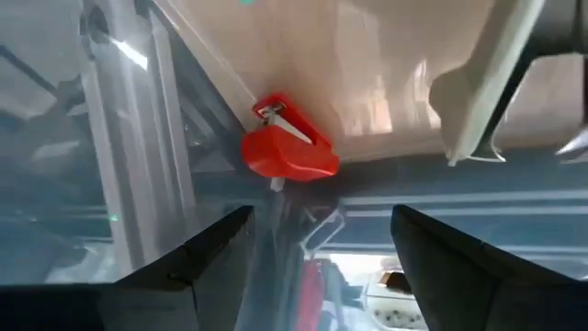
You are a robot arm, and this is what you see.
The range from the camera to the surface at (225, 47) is ten centimetres.
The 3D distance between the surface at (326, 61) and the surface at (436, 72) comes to four centimetres.
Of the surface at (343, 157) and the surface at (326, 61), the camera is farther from the surface at (343, 157).
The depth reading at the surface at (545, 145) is eleven centimetres.
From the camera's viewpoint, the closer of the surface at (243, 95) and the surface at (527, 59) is the surface at (527, 59).
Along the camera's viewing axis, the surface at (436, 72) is nine centimetres out.
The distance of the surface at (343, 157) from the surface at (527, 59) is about eight centimetres.
